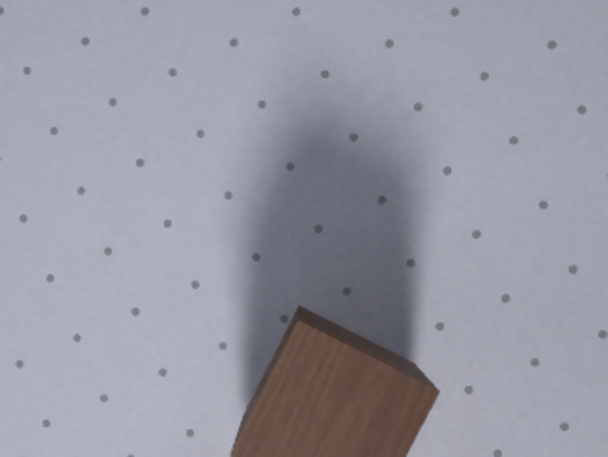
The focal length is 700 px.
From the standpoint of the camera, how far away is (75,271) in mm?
210

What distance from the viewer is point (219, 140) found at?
0.693 ft

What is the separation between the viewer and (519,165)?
8.33 inches

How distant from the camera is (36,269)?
0.690 ft

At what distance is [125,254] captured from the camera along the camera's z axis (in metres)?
0.210

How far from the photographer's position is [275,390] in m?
0.172

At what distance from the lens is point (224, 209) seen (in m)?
0.211

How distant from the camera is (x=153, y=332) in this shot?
0.690 feet
